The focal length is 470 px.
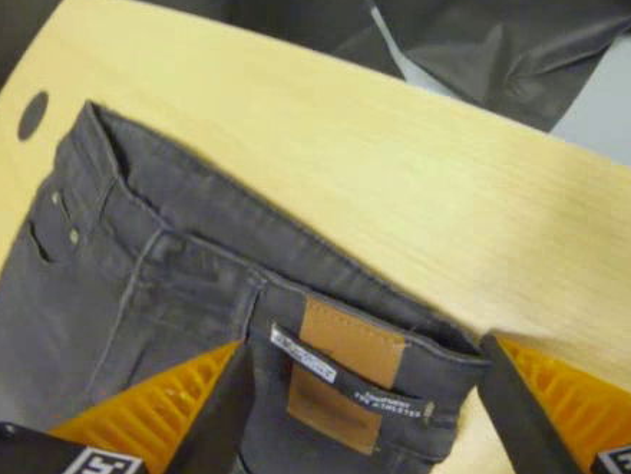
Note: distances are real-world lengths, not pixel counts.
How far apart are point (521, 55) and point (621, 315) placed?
0.927 meters

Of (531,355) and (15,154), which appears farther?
(15,154)

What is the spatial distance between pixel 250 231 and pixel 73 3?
16.32 inches

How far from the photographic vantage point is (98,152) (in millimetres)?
259

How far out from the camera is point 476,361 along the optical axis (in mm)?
136

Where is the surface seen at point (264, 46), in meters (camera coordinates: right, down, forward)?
(-0.030, -0.117, 0.232)

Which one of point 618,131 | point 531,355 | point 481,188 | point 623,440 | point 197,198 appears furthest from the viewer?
point 618,131

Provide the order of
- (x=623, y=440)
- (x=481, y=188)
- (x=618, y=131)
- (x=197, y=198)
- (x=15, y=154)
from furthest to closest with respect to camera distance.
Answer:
(x=618, y=131) > (x=15, y=154) > (x=197, y=198) > (x=481, y=188) > (x=623, y=440)

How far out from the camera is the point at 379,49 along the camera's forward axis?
94.4 cm

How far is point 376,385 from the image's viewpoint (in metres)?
0.147

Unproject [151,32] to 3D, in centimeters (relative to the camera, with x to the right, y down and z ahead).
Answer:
(-12.5, -16.3, 29.0)

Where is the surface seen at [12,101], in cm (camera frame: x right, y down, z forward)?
(-33.2, -14.5, 39.6)

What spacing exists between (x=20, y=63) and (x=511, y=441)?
0.574 m

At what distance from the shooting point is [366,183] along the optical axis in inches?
7.41

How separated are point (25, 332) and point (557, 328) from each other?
325 mm

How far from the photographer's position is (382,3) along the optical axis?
789 mm

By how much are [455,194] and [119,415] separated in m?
0.143

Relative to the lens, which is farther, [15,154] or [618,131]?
[618,131]

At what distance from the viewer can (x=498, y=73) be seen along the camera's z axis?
0.874m

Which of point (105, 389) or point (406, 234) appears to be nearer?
point (406, 234)

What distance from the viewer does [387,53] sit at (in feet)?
3.159

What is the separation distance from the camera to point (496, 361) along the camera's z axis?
133 mm

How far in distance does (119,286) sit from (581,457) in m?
0.217
